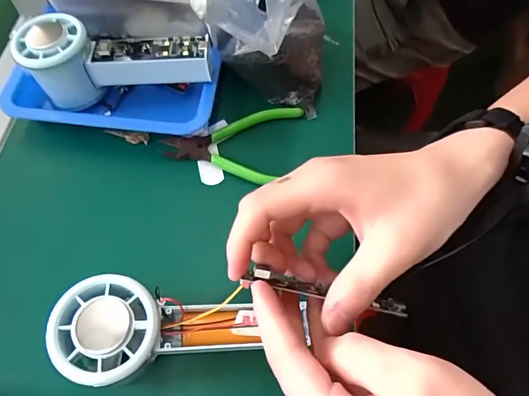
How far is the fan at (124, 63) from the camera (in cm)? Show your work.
Opposite edges: (11, 52), (212, 81)
Real span ≈ 17.2 cm
Apparent span = sqrt((212 - 11)^2 + (81 - 52)^2) = 203 px
Focal length ≈ 400 px
Depth = focal length * real span / apparent span = 400 * 17.2 / 203 = 33.9 cm
